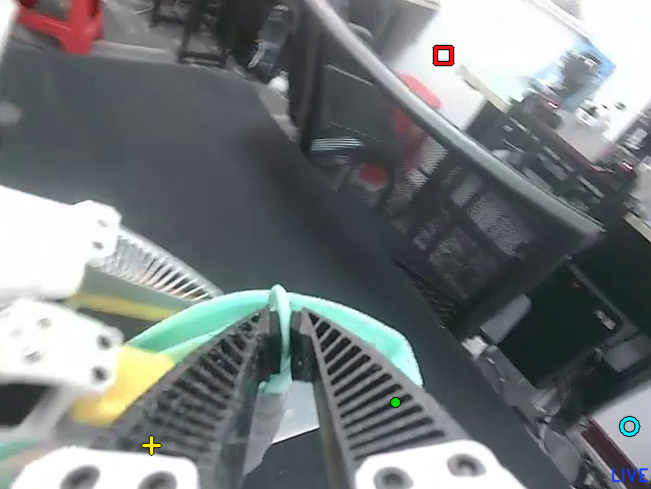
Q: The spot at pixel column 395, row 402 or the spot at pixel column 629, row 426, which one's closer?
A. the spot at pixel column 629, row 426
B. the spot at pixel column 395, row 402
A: B
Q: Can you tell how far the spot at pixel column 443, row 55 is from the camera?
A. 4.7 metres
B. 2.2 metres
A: B
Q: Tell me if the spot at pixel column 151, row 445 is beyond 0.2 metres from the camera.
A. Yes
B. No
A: B
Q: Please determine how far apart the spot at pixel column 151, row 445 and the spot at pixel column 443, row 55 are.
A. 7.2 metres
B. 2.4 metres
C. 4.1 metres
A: B
